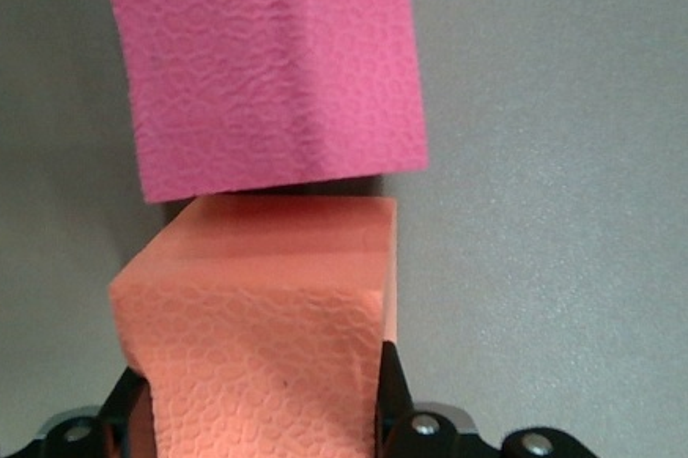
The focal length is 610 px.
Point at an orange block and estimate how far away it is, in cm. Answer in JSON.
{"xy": [257, 307], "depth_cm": 12.8}
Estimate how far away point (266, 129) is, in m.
0.141
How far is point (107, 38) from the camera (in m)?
0.186
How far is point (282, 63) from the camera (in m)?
0.138
